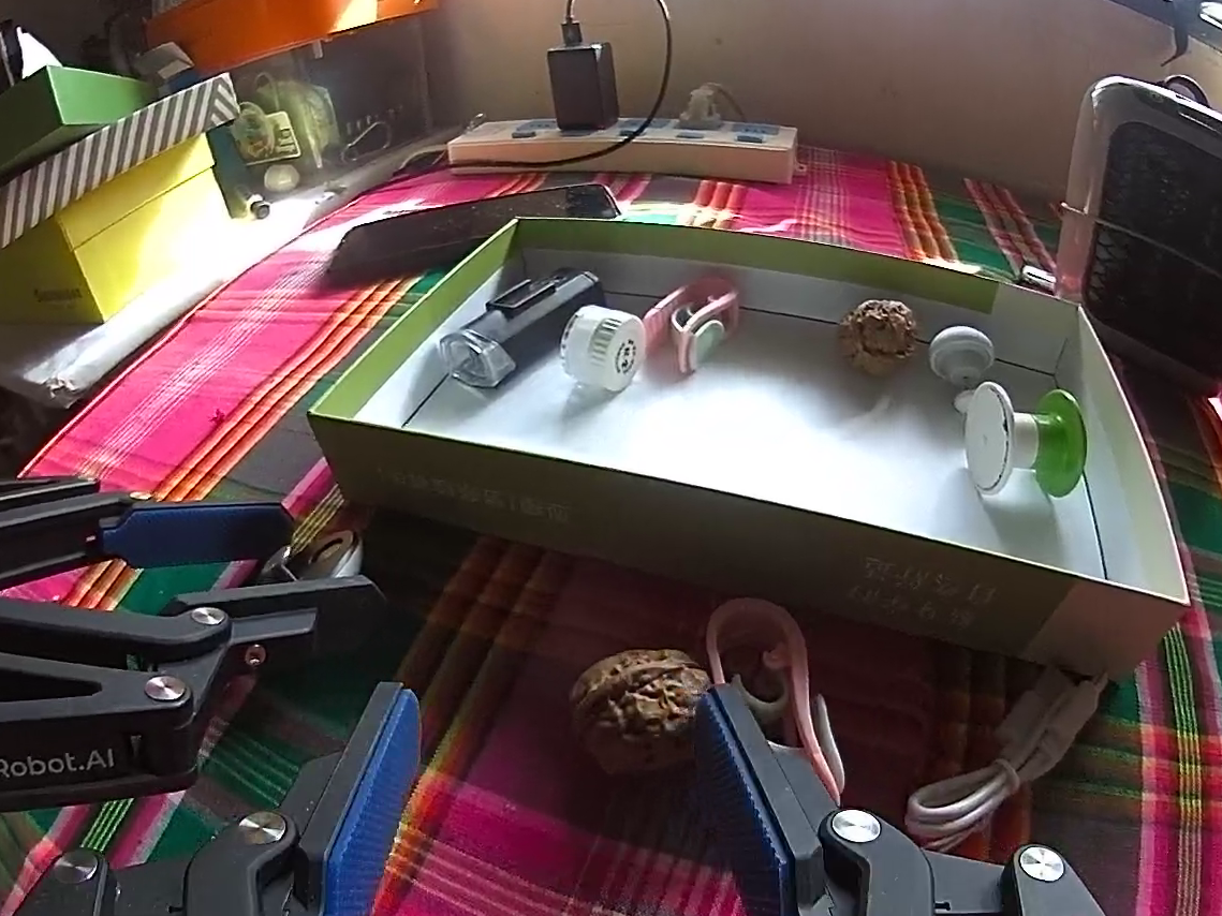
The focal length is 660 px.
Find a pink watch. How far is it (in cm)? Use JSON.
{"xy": [702, 309], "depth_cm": 22.3}
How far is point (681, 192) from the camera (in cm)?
36.4
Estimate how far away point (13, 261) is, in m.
0.366
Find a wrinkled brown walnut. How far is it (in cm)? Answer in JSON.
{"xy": [636, 702], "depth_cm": 12.6}
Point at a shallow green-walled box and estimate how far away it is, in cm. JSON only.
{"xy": [784, 474], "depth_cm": 18.9}
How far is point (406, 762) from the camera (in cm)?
10.6
